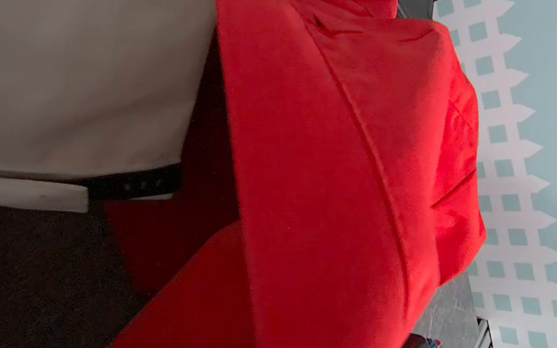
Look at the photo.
Give the 3D distance separating the spot at pixel (x=522, y=2) and the spot at pixel (x=546, y=238).
Around 39.0 cm.

How far away does the spot at pixel (x=531, y=153) sit from the point where this was shot?
It's roughly 69.6 cm from the lens.

In the actual world, the spot at pixel (x=513, y=303) is how far from the spot at pixel (x=500, y=201)?
Roughly 18.2 cm.

Out of the spot at pixel (x=546, y=238) and the spot at pixel (x=53, y=269), which is closer in?
Going with the spot at pixel (x=53, y=269).

Pick the nearer of the spot at pixel (x=513, y=303) and the spot at pixel (x=522, y=2).
The spot at pixel (x=522, y=2) is nearer the lens.

Along the viewing direction, how far away is the spot at pixel (x=500, y=201)?
It's about 74.7 cm away.

Does the gap between the lens and the spot at pixel (x=540, y=221) exceed 90 cm? (Y/N)
N

